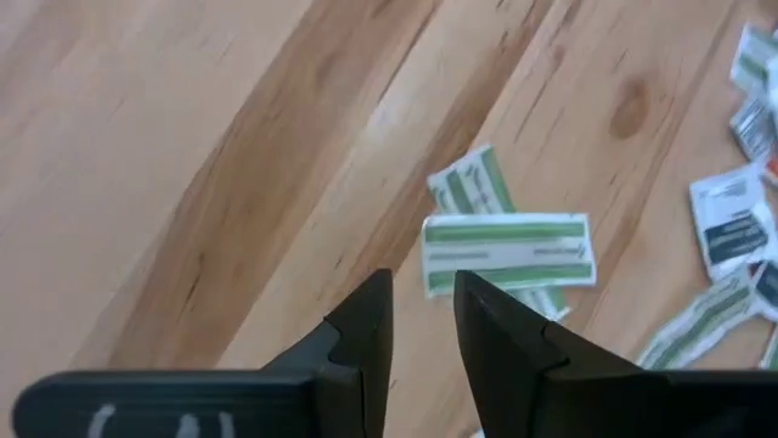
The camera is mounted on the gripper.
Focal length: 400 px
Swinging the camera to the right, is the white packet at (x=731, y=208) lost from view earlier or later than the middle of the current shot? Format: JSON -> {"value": "later"}
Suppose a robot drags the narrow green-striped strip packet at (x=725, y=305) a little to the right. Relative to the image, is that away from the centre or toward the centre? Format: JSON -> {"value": "away from the centre"}
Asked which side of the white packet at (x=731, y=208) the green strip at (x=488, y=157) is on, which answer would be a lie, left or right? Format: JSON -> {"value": "right"}
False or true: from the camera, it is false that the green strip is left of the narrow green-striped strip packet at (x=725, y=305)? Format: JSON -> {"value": "false"}
